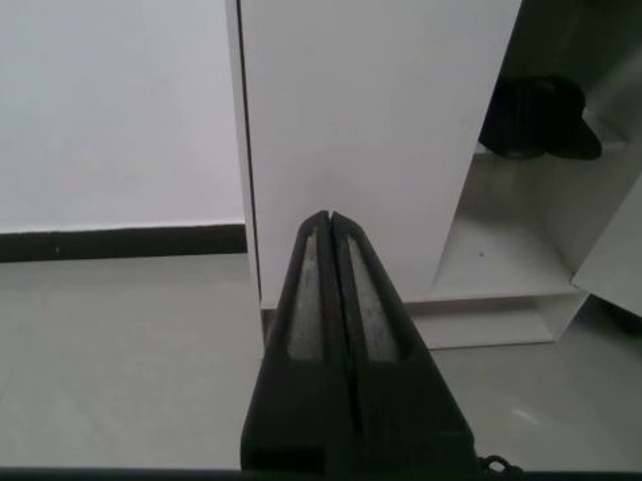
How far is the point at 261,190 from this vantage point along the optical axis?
0.448 metres

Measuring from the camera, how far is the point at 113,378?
2.108 ft

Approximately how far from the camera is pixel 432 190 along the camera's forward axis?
49.0 cm

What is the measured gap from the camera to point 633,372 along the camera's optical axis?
0.715 meters

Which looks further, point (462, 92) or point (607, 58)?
point (607, 58)

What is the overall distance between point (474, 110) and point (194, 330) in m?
0.528

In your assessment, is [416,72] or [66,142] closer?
[416,72]

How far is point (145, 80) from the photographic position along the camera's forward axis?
2.032 ft

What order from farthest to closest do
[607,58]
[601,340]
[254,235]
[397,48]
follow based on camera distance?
[601,340] → [607,58] → [254,235] → [397,48]

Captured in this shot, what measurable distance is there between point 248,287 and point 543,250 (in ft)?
1.597

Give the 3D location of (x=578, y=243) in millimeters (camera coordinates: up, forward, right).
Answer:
(-5, 650, 368)

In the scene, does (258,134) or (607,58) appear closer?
(258,134)

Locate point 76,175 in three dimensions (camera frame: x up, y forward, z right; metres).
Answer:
(0.108, 0.702, -0.405)

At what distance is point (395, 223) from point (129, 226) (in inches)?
19.97

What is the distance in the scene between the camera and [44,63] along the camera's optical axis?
0.588 meters

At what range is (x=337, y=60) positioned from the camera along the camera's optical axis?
0.378 metres

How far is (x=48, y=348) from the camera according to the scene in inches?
26.46

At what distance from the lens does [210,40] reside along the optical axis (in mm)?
597

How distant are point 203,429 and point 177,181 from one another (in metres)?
0.397

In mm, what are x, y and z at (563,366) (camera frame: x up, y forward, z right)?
(-200, 712, 382)

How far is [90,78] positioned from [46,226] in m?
0.302

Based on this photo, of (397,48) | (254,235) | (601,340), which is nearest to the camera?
(397,48)

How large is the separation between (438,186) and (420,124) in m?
0.082
